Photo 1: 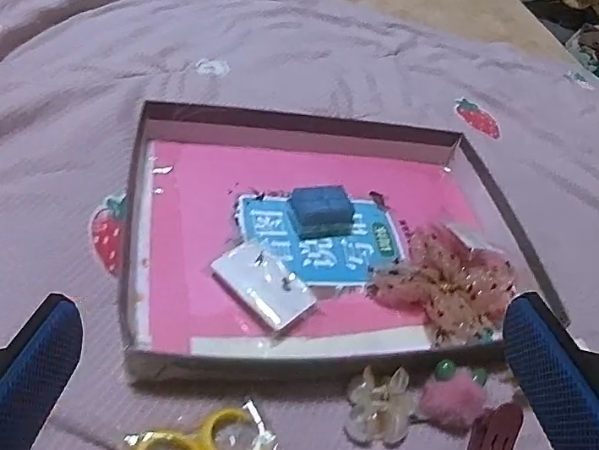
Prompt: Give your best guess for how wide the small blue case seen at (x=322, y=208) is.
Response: 4.6 centimetres

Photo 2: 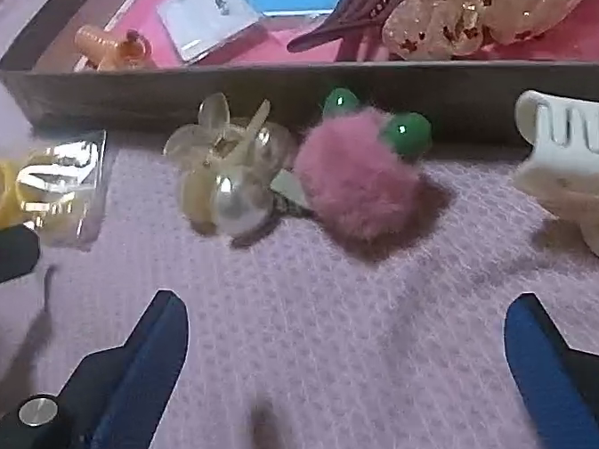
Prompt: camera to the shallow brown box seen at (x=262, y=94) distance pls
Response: 18.5 centimetres

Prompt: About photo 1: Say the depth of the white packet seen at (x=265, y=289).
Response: 32.9 centimetres

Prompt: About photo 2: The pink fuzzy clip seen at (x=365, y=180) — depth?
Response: 15.1 centimetres

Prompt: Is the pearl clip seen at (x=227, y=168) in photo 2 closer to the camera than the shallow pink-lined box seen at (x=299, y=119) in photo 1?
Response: Yes

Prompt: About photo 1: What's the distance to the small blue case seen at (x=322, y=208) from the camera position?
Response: 37.8 centimetres

